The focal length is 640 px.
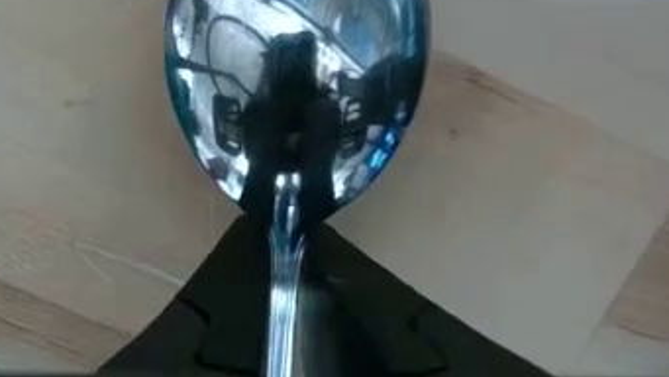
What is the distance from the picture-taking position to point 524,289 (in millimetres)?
121

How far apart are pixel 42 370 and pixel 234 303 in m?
0.06

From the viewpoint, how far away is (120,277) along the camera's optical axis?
0.11m

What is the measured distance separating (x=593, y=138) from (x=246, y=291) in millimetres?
69

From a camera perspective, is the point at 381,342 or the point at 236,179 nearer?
the point at 381,342

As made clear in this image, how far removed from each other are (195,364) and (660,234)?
0.307 ft

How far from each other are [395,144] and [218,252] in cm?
3.1

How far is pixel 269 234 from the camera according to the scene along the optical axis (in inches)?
3.80

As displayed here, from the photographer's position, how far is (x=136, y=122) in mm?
101

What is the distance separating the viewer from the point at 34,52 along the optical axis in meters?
0.09

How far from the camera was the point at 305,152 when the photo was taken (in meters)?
0.09

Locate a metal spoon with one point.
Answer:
(297,16)

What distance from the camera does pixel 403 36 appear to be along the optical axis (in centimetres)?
9.2

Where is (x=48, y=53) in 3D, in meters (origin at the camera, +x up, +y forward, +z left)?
(0.021, 0.095, 0.046)

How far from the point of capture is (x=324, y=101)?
0.09m

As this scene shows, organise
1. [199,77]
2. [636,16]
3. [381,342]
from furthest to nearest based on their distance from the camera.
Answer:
1. [636,16]
2. [199,77]
3. [381,342]

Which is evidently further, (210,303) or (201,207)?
(201,207)

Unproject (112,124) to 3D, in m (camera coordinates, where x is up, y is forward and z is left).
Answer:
(0.010, 0.100, 0.036)
